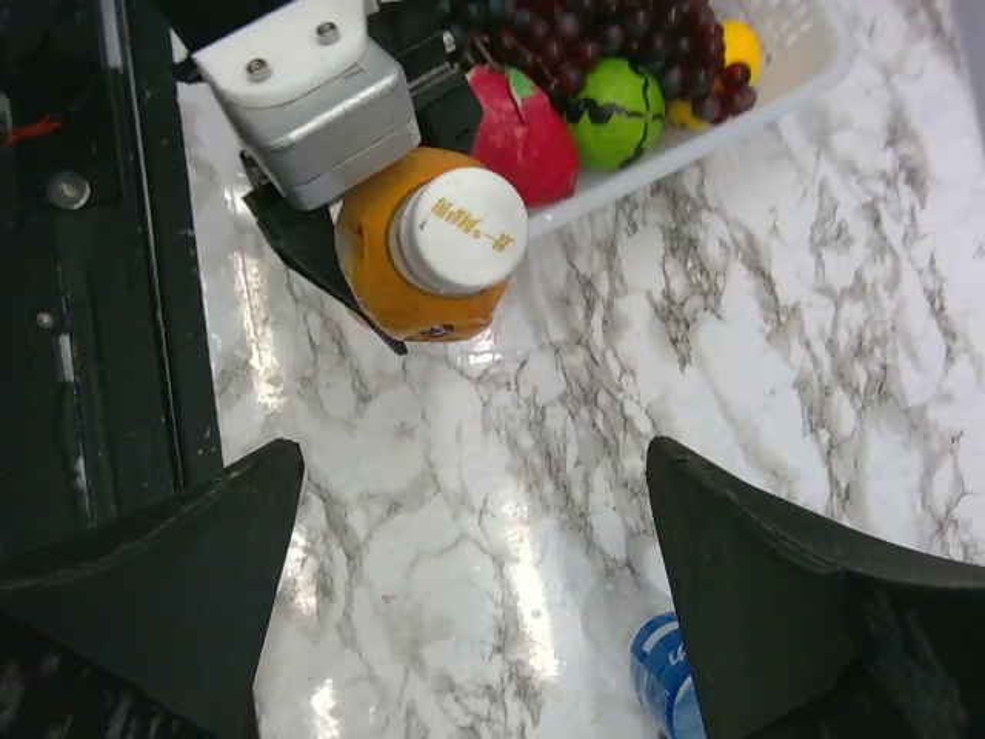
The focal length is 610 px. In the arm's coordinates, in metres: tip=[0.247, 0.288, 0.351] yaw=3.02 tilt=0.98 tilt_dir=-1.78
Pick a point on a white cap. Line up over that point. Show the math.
White cap: at (459, 234)
Spot straight below the gripper: (434, 442)
Offset right in the picture ~ -0.003 m
Offset up in the picture ~ 0.051 m
Picture right, in the arm's axes = (cos(yaw), sin(yaw)) = (cos(3.02), sin(3.02)) = (-0.993, 0.121)
Picture up, in the arm's axes = (-sin(yaw), cos(yaw)) = (-0.121, -0.993)
Move = offset right * picture right + offset up * picture up = -0.003 * (-0.993, 0.121) + 0.051 * (-0.121, -0.993) = (-0.003, -0.051) m
Goal = tip + move = (0.247, 0.288) + (-0.003, -0.051) = (0.244, 0.237) m
Length of the move = sqrt((-0.003)**2 + (-0.051)**2) = 0.051 m
Lined up before moving (within 0.02 m)? 0.051 >= 0.02, so no
